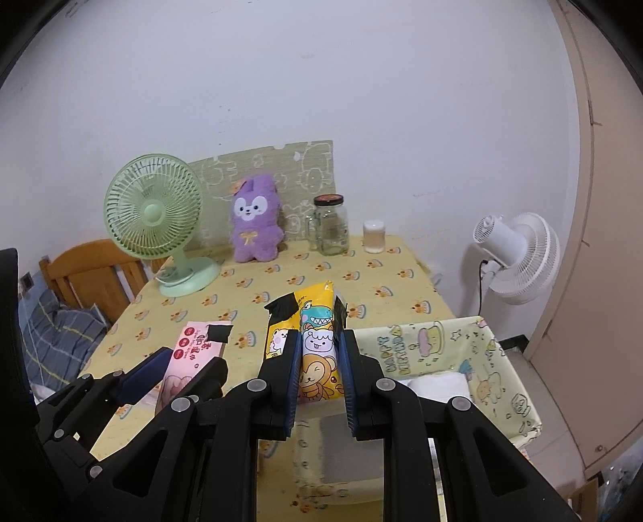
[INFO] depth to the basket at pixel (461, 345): 24.3 centimetres
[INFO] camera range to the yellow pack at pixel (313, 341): 11.5 centimetres
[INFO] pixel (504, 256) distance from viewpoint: 54.5 centimetres
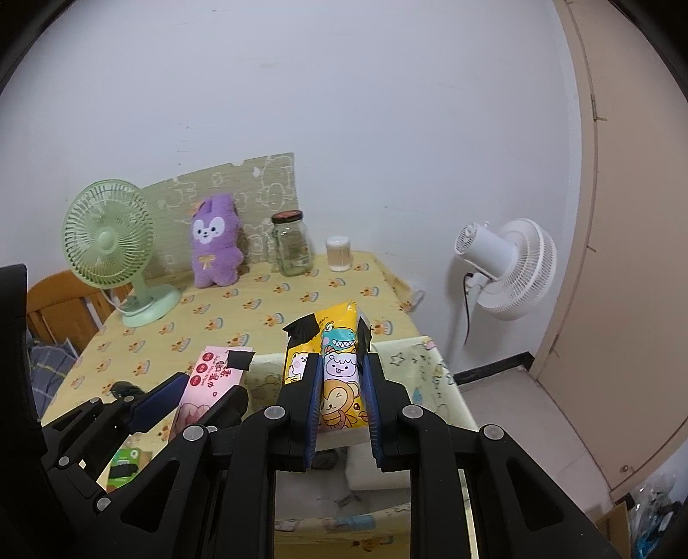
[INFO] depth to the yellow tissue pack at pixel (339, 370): 11.3 centimetres
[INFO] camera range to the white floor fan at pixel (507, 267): 57.4 centimetres
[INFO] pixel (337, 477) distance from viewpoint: 20.3 centimetres
